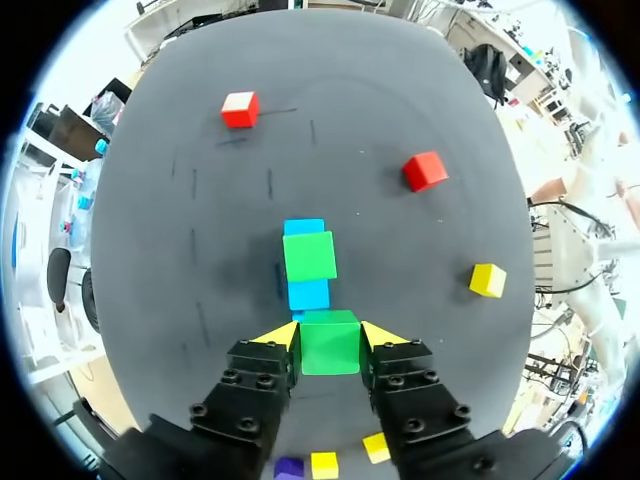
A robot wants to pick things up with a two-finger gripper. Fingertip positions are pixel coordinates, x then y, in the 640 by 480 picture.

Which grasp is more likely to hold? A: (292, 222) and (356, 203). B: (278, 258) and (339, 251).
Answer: B

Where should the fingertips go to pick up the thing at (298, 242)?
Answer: [[274, 262], [344, 254]]

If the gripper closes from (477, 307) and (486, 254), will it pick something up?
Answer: Yes

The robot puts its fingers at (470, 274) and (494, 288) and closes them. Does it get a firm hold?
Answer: Yes

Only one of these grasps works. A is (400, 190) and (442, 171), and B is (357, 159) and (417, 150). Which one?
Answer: A

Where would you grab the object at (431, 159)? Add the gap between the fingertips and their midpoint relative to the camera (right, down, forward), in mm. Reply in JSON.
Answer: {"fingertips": [[405, 146], [430, 210]], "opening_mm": 74, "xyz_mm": [92, -70, 196]}

